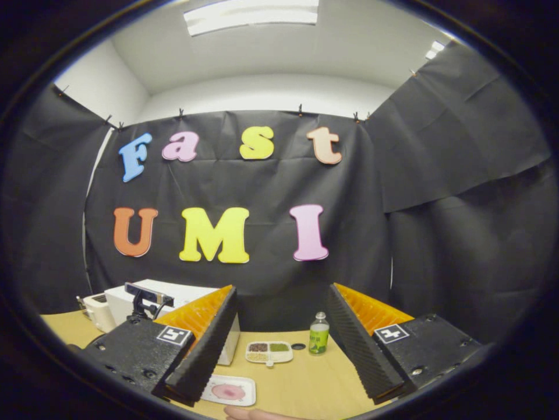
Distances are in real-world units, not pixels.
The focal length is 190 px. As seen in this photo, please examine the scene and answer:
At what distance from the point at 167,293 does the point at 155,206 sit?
21.16 inches

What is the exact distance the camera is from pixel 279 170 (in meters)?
0.924

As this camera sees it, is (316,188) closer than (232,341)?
No

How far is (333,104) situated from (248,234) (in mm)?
1527

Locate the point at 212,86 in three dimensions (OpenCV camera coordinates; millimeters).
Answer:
(-701, -1493, 1442)

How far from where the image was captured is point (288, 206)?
0.876 m

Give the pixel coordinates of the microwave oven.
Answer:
[184, 296]

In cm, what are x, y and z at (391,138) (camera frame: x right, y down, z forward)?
(59.9, -43.6, 79.5)

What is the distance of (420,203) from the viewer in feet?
2.008

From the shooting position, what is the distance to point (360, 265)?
31.71 inches

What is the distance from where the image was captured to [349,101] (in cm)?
146.9

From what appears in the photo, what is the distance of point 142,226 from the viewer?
30.44 inches

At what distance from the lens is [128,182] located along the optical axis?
77.4 centimetres

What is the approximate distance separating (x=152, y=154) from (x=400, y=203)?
1.334 metres

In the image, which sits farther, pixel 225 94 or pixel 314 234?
pixel 225 94

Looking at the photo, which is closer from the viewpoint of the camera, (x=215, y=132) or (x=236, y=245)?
(x=236, y=245)

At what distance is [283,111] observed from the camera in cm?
103.4

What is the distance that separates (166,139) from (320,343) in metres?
1.312
